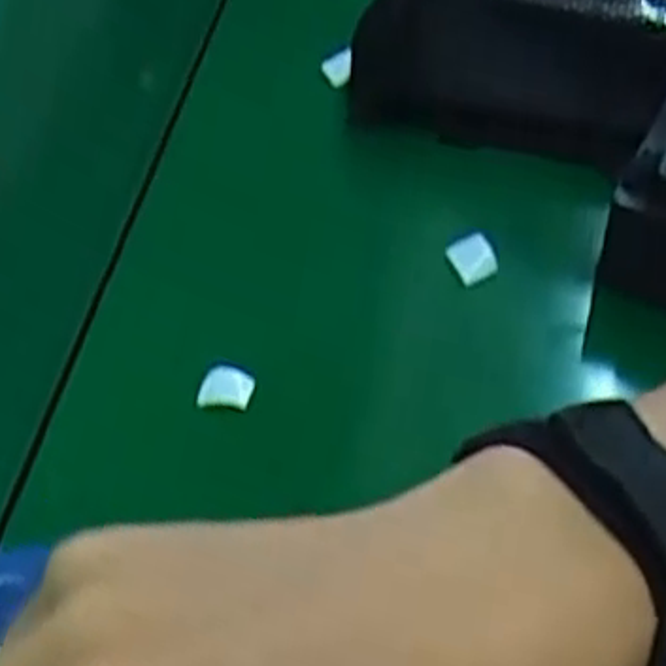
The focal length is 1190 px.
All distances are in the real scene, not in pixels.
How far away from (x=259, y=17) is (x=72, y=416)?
23.3 centimetres

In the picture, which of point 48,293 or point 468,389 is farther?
point 48,293

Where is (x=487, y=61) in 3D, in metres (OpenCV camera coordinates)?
(0.065, -0.114, 0.517)

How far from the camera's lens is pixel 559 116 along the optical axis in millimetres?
511

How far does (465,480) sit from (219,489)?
0.44 meters

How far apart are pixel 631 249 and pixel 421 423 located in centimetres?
17.5

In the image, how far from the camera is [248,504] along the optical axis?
659 mm

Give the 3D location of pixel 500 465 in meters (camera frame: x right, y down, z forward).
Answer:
(0.033, 0.026, 0.231)

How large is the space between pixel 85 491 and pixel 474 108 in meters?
0.32

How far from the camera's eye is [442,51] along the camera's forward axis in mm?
526

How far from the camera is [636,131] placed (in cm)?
49.9

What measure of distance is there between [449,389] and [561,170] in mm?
115

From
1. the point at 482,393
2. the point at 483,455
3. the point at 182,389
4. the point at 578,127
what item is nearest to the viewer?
the point at 483,455

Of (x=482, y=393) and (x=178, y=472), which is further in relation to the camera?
(x=178, y=472)

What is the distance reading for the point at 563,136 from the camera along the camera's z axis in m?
0.51

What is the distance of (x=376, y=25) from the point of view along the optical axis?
0.53 metres

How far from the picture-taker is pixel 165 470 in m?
0.66

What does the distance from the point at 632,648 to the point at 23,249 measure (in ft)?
1.52

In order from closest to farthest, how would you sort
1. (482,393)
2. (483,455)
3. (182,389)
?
(483,455)
(482,393)
(182,389)

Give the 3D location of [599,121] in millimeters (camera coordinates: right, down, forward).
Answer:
(110, -87, 505)

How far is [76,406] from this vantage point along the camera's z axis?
645mm

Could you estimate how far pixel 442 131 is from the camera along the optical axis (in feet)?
1.72

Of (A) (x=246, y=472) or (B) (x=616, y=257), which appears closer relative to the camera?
(B) (x=616, y=257)
